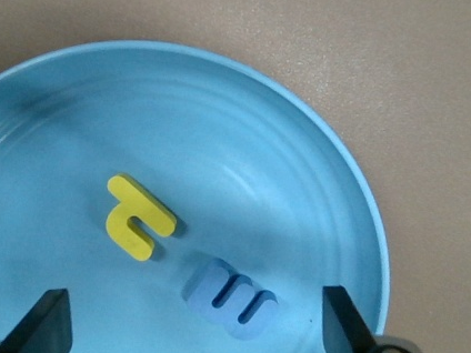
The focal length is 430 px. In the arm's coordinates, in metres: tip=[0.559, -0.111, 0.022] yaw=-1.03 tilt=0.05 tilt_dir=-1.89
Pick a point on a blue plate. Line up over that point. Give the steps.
Blue plate: at (2, 202)
Going straight down, the gripper lands at: (198, 271)
Error right in the image ~ -0.080 m
Error up in the image ~ 0.033 m
Image right, in the arm's axes = (cos(yaw), sin(yaw)) = (cos(-1.03), sin(-1.03)) = (0.515, -0.857)
Image up, in the arm's axes = (-sin(yaw), cos(yaw)) = (0.857, 0.515)
Move = error right * image right + error up * image up = -0.080 * (0.515, -0.857) + 0.033 * (0.857, 0.515) = (-0.013, 0.086) m
New position = tip + move = (0.559, -0.111) + (-0.013, 0.086) = (0.546, -0.025) m
Length of the move = sqrt((-0.013)**2 + 0.086**2) = 0.087 m
Lined up before moving (within 0.02 m)? 0.087 >= 0.02, so no
